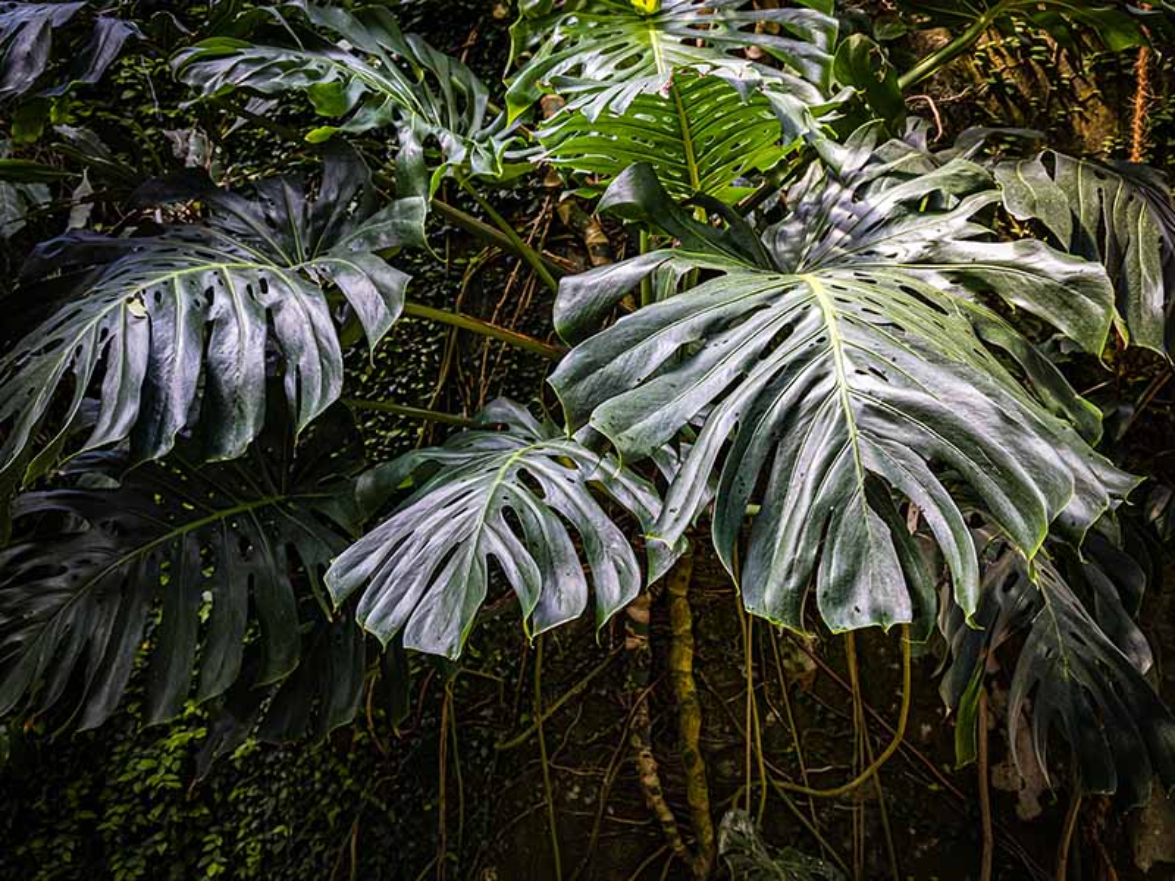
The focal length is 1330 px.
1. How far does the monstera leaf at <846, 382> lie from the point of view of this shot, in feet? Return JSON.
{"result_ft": 4.3}
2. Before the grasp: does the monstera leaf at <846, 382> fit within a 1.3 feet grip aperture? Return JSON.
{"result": false}
